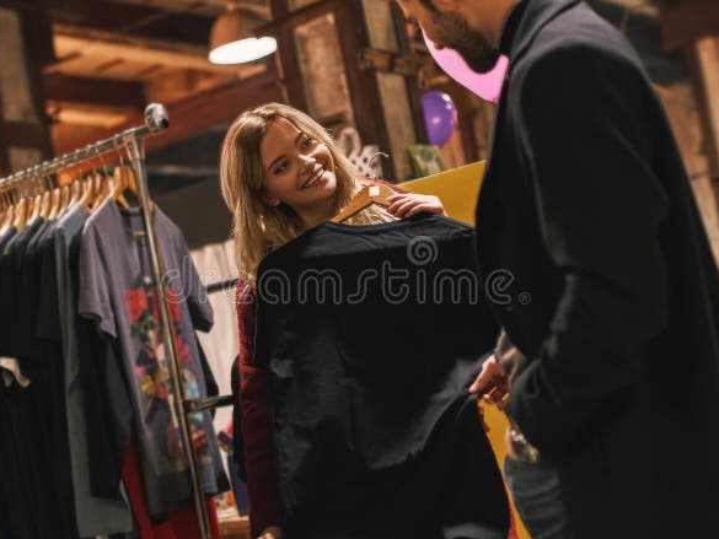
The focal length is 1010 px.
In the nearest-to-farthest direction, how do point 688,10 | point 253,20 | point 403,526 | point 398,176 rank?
1. point 403,526
2. point 398,176
3. point 253,20
4. point 688,10

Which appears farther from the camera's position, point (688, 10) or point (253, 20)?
point (688, 10)

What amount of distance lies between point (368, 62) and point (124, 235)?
6.15ft

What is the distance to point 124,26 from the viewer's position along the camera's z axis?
8.39 metres

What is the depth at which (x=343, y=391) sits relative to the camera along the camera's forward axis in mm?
2146

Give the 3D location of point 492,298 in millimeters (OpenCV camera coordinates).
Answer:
(200, 44, 1529)

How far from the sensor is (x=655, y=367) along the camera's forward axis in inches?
55.2

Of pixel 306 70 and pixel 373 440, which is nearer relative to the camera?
pixel 373 440

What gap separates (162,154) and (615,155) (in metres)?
11.3

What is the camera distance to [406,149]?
15.5 feet

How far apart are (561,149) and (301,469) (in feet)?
3.44

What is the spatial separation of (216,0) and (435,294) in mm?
6195

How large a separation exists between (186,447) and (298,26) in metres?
2.51

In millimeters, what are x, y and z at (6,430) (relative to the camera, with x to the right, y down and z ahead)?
(-1162, 530, 3322)

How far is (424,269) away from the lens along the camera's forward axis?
219cm

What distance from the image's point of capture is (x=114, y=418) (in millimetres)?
3053

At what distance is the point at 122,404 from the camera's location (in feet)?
10.1

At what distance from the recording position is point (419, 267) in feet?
7.21

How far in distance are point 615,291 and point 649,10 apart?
902 cm

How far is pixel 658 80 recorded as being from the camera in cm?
1305

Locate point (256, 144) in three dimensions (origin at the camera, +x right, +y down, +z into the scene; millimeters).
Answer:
(-241, -293, 2364)

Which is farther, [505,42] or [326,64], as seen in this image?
[326,64]

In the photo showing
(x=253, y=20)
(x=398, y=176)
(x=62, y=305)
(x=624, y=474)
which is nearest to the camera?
(x=624, y=474)
